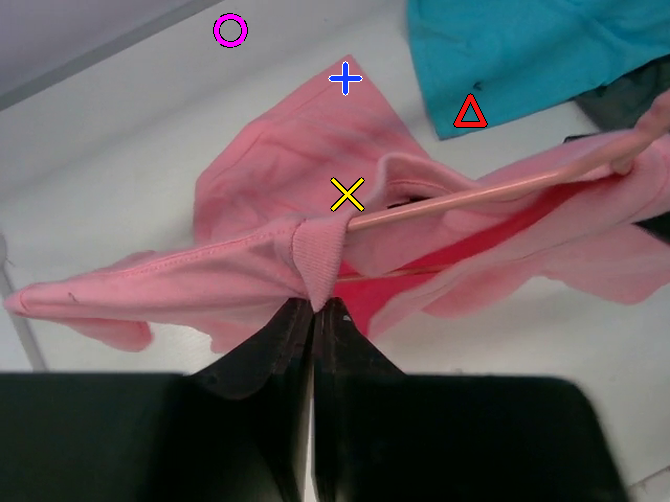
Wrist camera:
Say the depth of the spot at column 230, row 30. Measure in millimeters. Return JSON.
{"estimate_mm": 508}
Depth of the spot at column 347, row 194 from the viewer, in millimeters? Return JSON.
{"estimate_mm": 459}
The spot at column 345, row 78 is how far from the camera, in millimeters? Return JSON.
{"estimate_mm": 484}
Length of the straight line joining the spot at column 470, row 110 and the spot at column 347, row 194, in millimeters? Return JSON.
{"estimate_mm": 172}
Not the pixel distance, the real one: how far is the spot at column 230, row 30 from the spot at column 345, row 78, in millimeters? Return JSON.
{"estimate_mm": 162}
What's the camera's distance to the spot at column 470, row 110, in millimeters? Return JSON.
{"estimate_mm": 466}
